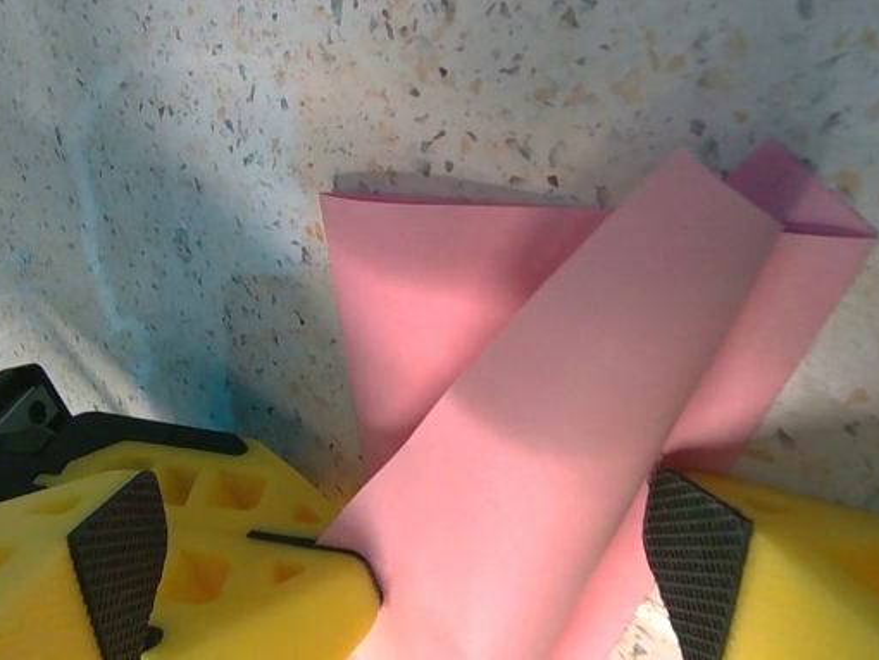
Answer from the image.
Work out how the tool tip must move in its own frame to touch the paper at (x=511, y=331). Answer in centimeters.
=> It's 1.3 centimeters to the right, 2.4 centimeters up and 0.6 centimeters forward.
